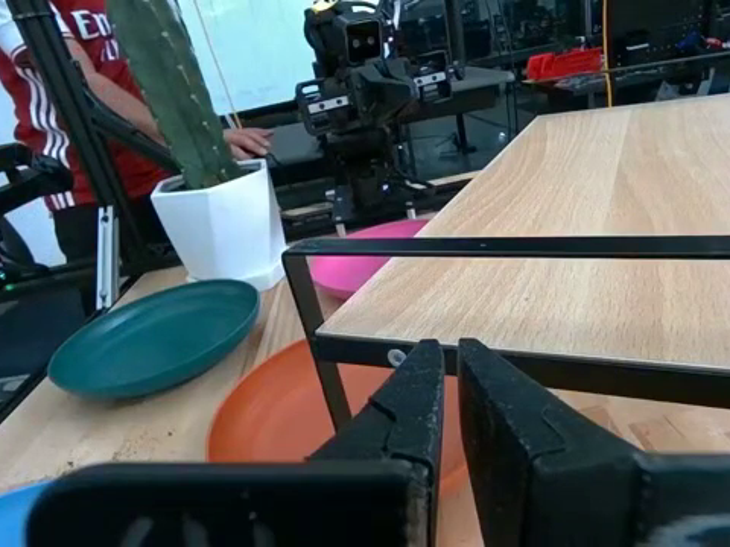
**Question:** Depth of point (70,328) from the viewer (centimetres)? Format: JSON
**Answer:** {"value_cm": 70.7}

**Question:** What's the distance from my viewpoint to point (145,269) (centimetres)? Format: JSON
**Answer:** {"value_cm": 78.7}

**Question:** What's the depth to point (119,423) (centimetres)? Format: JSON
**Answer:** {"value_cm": 42.4}

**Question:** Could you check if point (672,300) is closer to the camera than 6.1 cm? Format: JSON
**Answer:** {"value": false}

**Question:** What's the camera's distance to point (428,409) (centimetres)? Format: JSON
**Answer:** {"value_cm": 7.1}

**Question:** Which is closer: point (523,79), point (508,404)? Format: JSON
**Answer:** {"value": "point (508,404)"}

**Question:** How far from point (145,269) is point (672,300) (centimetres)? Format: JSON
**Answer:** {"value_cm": 77.3}

